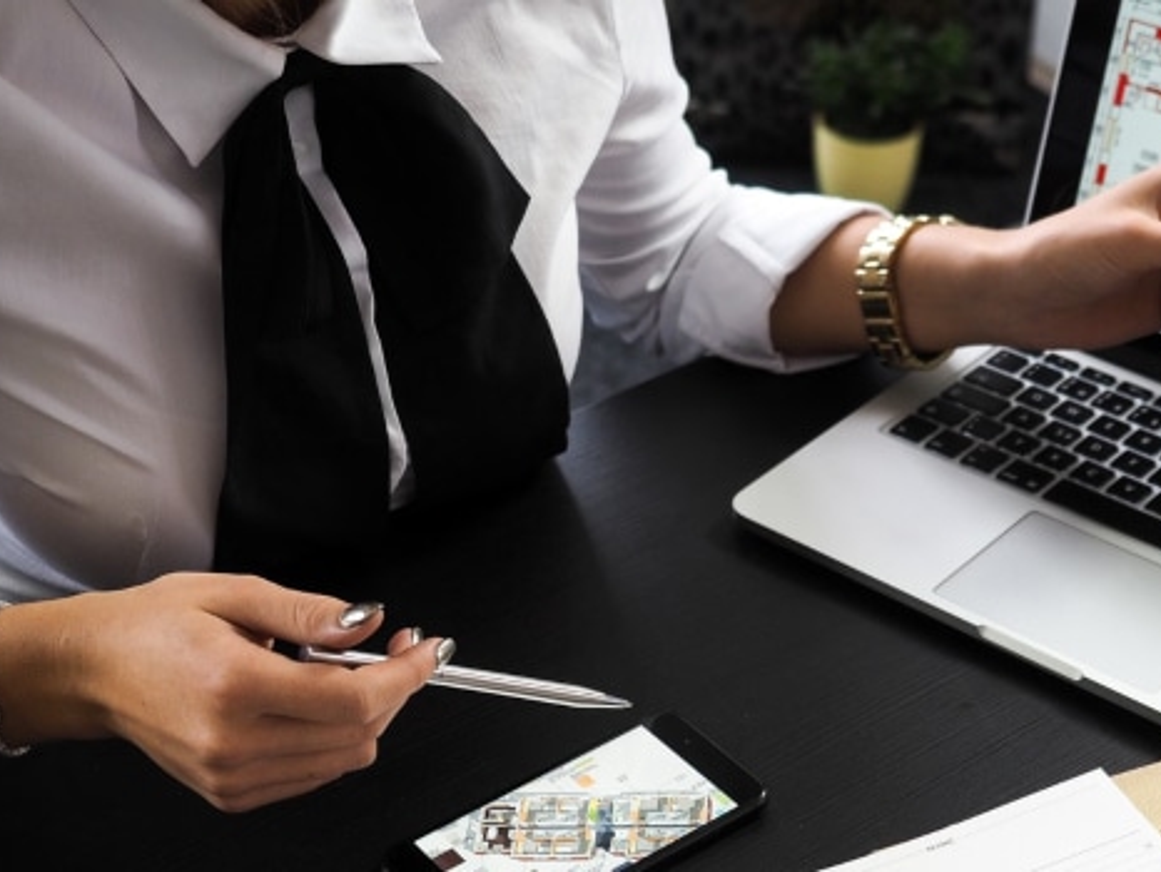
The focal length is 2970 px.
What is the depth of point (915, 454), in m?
1.258
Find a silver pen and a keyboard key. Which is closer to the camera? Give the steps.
Silver pen: pixel (482, 681), depth ~ 107.9 cm
Keyboard key: pixel (1147, 529), depth ~ 120.5 cm
Comparison: 107.9 < 120.5
Answer: silver pen
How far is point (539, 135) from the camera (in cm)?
124.8
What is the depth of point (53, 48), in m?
1.094
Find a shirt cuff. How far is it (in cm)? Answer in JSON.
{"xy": [753, 272], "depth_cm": 132.2}
